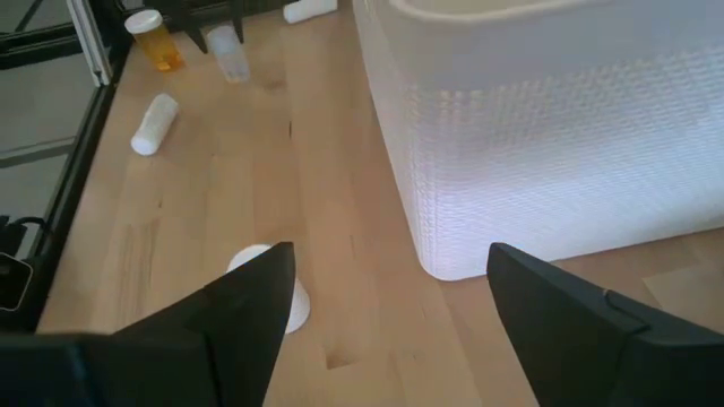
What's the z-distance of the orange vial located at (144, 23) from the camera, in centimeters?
~46.5 centimeters
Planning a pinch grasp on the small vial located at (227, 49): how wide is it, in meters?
~0.035 meters
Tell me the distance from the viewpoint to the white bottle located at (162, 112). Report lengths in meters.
~0.420 meters
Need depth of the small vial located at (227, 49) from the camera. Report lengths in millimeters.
~442 millimeters
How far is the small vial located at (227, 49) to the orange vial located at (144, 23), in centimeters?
~12.7 centimeters
